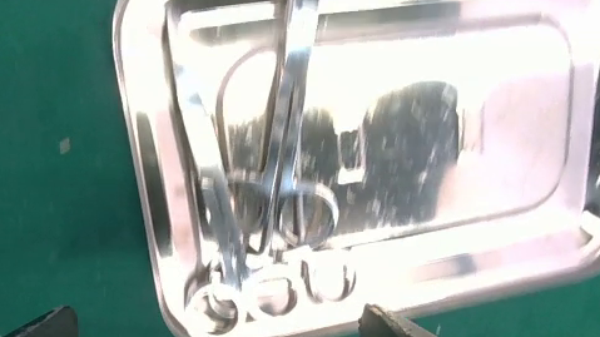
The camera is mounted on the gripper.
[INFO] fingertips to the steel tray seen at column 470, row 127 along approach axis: 10.4 cm
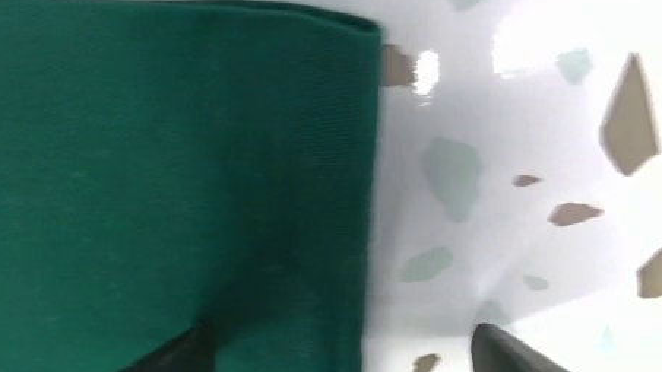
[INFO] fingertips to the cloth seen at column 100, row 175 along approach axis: 1.0 cm
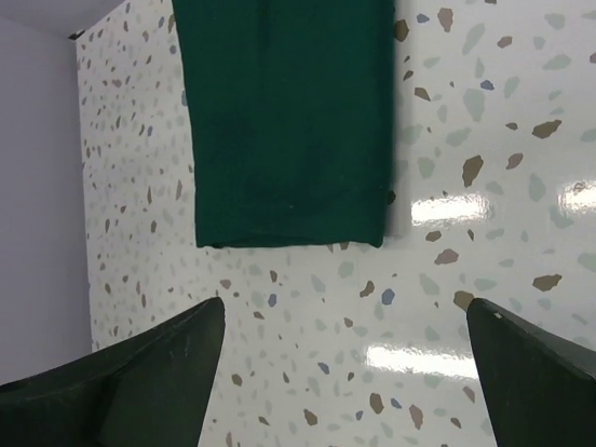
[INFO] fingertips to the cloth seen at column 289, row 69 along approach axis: 29.7 cm
